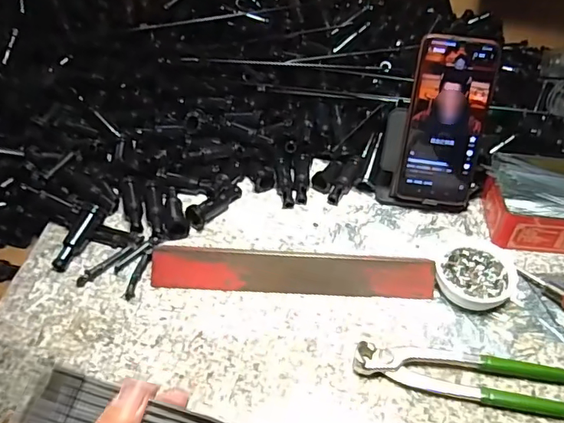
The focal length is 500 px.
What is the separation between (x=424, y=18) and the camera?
0.698m

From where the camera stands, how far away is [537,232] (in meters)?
0.486

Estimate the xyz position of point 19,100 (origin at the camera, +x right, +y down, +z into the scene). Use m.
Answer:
(-0.289, -0.122, 0.577)

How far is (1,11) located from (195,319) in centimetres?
53.3

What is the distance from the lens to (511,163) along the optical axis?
54.7 cm

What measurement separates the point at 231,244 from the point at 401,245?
17.6 centimetres

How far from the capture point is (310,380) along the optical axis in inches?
16.07

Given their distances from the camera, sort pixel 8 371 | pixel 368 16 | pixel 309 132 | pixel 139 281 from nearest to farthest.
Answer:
pixel 8 371 → pixel 139 281 → pixel 309 132 → pixel 368 16

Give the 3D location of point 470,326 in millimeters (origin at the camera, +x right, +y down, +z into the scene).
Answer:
(170, 104, 440)

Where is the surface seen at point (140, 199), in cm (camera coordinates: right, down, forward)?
(-14.8, -1.2, 54.0)

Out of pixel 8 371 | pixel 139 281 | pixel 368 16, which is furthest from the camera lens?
pixel 368 16

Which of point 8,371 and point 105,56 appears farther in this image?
point 105,56

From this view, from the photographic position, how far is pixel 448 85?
491 mm

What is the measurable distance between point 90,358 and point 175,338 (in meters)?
0.068

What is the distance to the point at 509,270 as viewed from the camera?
1.505ft

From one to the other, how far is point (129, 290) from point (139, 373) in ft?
0.278

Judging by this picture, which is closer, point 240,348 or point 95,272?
point 240,348

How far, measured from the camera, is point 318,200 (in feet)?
1.831

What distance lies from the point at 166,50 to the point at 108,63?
7.8 centimetres

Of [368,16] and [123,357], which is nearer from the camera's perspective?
[123,357]

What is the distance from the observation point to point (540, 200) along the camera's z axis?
1.720 ft

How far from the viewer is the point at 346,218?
539mm
